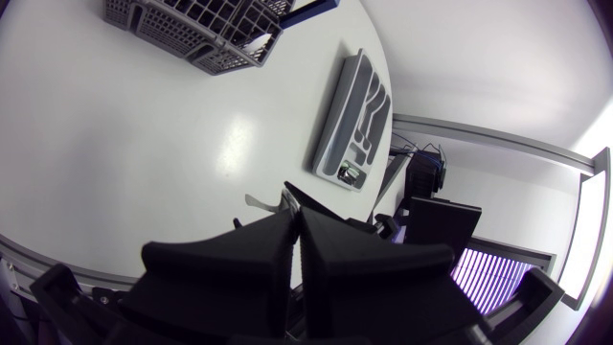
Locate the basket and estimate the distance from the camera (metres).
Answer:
[196,28], 0.164 metres

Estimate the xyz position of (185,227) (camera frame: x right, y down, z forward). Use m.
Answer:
(-0.184, 0.117, 0.310)

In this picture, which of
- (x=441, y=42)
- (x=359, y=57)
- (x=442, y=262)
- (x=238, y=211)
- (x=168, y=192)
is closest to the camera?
(x=442, y=262)

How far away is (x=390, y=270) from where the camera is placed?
37mm

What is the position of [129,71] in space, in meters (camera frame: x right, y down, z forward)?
(-0.222, -0.112, 0.208)

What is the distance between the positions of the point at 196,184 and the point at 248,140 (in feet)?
0.395

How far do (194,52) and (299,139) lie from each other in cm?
29.3

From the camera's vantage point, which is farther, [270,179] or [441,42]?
[441,42]

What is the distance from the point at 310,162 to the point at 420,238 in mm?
1130

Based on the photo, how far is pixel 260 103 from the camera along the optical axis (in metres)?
0.383

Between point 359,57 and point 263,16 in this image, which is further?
point 359,57

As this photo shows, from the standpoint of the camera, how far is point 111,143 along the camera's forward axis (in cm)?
20.8

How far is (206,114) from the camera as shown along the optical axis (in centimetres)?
31.0

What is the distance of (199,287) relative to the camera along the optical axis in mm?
38

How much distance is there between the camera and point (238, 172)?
1.224 feet

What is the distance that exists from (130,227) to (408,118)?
104.0 centimetres

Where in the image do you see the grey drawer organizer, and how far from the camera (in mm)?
(354, 121), 561 mm

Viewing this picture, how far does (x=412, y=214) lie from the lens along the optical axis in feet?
3.781

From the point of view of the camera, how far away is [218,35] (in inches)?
7.15
